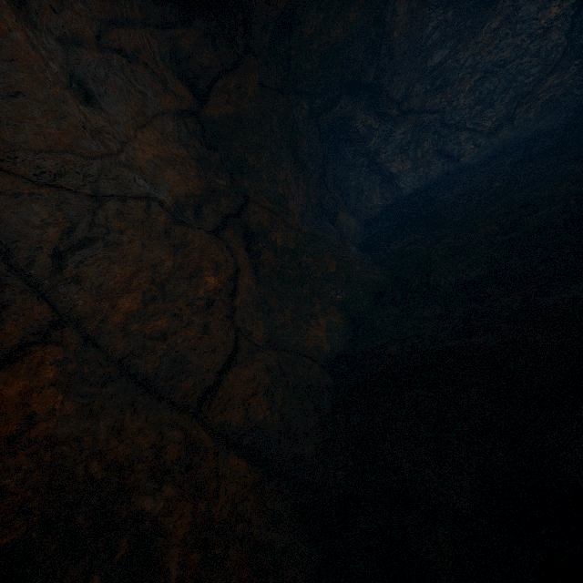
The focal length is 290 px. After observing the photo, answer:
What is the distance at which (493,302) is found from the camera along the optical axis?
3.07m

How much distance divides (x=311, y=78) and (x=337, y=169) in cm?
293

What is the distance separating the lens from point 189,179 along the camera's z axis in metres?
4.00

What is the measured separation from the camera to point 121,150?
10.0 feet

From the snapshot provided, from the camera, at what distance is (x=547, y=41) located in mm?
6121

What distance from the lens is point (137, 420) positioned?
229cm

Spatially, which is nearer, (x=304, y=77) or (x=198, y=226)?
(x=198, y=226)

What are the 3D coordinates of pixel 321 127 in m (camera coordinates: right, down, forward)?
(0.78, -4.35, 7.70)

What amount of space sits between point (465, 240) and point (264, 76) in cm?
464

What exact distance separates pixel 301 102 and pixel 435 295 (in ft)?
17.1

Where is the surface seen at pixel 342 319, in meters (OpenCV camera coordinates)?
(0.82, 0.44, 4.62)

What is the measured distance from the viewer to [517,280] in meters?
3.19

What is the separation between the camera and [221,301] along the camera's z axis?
3.31 meters

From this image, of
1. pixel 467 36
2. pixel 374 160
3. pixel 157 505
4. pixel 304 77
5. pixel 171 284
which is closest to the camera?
pixel 157 505

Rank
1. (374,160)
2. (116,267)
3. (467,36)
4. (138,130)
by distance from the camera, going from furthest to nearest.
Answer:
(374,160), (467,36), (138,130), (116,267)

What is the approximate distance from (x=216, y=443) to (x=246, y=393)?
19.6 inches

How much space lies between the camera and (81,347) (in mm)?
2369

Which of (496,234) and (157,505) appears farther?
(496,234)

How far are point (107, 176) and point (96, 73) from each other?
1.04m

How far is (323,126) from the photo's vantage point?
7.78 meters

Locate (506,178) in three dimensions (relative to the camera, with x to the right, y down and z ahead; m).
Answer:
(4.01, -2.11, 5.42)

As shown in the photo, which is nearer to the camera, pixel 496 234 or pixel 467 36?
pixel 496 234

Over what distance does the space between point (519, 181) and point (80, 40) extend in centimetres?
634
